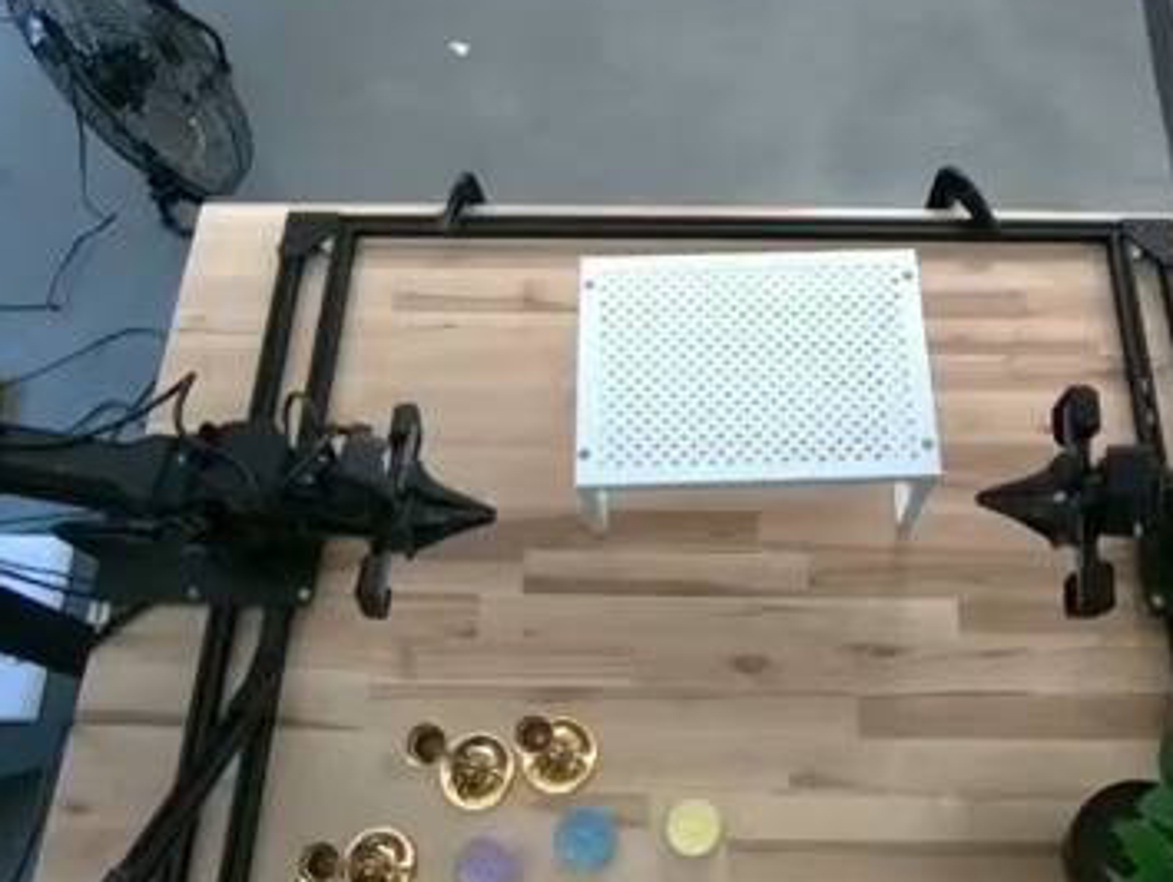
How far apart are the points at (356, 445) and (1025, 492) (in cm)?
54.2
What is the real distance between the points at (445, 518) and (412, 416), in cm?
9.6
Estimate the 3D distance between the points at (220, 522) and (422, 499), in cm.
17.9
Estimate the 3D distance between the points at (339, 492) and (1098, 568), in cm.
59.5
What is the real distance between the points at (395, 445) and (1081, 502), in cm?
58.2
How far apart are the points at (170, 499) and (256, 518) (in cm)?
6.6
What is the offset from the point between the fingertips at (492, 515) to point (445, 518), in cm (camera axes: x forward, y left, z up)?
-2.0, 3.5, -0.1
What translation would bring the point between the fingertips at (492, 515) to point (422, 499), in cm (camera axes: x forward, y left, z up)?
-0.8, 5.7, 1.5
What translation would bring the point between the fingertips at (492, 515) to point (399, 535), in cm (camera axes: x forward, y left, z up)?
-4.2, 6.7, -1.1
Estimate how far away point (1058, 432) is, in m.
0.928
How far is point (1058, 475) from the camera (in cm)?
86.1
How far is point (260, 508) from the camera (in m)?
0.824
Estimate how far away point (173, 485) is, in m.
0.846
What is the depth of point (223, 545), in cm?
90.9
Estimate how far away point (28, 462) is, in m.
0.849
